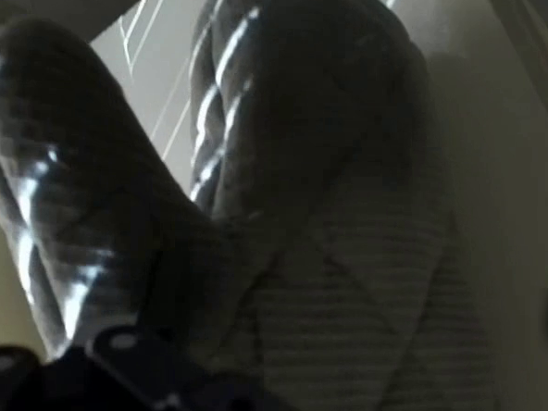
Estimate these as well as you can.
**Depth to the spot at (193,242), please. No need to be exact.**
around 16 centimeters

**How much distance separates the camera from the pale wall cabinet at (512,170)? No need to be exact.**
around 27 centimeters

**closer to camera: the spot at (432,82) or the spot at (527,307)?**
the spot at (527,307)

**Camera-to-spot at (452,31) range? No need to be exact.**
around 30 centimeters

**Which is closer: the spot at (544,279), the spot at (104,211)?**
the spot at (104,211)

